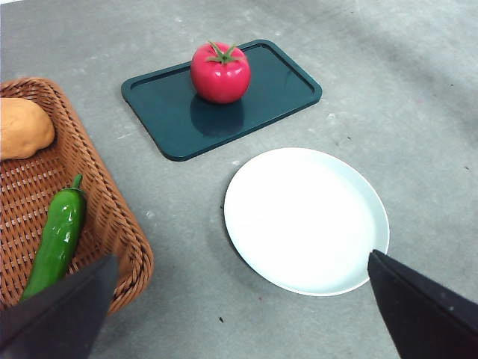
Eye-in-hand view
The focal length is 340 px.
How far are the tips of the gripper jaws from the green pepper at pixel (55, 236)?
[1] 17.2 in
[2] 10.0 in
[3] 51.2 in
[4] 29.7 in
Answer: 2
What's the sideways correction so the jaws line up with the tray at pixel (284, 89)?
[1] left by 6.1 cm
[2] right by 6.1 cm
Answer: 2
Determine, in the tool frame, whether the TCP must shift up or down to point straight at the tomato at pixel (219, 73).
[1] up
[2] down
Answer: 1
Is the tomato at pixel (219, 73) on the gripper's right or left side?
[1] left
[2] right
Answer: 1
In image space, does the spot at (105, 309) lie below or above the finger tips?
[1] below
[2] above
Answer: 1
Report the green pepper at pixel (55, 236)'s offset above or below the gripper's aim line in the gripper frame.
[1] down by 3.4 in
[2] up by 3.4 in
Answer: 1
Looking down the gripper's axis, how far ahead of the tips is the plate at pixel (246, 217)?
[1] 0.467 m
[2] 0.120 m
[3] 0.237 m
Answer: 3
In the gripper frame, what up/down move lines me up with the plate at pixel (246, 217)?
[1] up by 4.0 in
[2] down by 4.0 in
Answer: 2
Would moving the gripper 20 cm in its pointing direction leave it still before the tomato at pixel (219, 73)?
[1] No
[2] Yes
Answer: 2
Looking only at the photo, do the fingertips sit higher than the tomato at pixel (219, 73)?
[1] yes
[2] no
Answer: 2
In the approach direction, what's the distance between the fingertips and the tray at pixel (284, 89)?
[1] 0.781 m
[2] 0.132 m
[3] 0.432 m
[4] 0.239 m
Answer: 3
